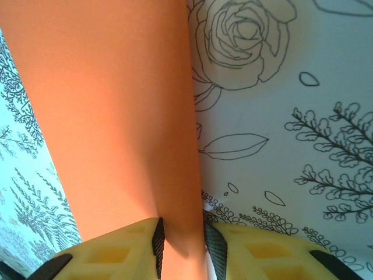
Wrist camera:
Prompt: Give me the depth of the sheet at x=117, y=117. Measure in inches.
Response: It's 3.3 in away.

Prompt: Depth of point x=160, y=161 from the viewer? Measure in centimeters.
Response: I'd estimate 8.2 cm.

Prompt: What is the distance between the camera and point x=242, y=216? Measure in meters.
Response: Maybe 0.080 m.

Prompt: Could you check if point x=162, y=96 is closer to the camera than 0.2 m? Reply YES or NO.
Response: YES

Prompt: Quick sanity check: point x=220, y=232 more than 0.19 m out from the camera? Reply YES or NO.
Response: NO

